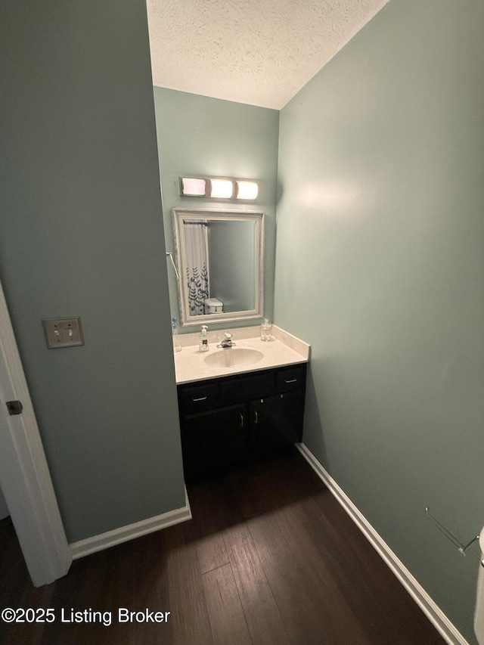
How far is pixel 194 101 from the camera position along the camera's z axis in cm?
162

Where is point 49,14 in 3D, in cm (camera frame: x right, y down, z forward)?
(-61, -98, 78)

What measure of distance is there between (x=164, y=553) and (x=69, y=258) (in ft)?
4.99

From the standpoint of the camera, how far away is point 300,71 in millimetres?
1406

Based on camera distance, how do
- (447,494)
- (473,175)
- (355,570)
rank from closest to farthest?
(473,175) < (447,494) < (355,570)

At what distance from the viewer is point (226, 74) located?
4.74ft

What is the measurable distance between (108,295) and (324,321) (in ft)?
3.98

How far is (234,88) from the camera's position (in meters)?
1.57

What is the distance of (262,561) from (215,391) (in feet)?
2.89

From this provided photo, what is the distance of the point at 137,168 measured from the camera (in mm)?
953

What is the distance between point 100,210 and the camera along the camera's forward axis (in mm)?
944

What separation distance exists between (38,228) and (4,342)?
43cm

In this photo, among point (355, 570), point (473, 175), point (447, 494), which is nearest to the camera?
point (473, 175)

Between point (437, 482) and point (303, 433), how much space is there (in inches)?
39.6

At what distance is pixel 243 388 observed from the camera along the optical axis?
160cm

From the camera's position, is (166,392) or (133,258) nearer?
(133,258)

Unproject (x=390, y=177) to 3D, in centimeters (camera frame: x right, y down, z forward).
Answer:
(64, -62, 105)

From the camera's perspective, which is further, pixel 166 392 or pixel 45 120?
pixel 166 392

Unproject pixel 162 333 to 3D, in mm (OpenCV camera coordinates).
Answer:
(-372, 53, 1139)

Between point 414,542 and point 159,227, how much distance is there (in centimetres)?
180

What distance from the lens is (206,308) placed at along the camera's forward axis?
1971mm

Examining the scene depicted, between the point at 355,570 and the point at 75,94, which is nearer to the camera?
the point at 75,94

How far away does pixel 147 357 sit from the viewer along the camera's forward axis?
1143 mm
